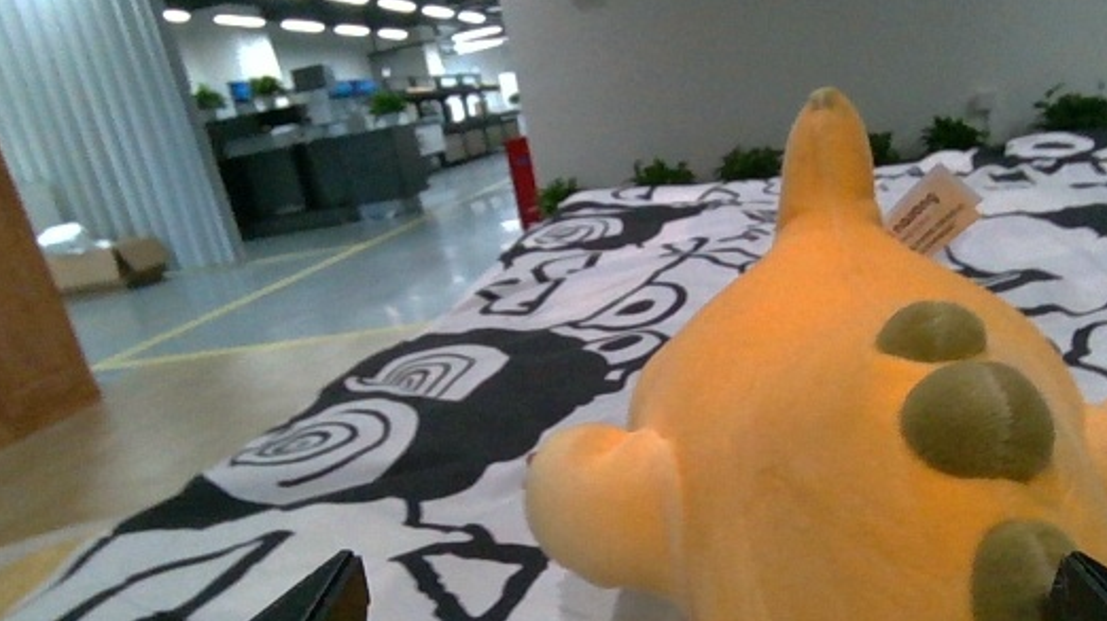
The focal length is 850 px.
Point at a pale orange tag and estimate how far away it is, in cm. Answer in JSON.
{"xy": [934, 210], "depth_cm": 28.3}
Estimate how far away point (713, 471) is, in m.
0.185
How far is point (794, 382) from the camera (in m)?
0.168
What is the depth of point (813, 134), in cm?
26.8
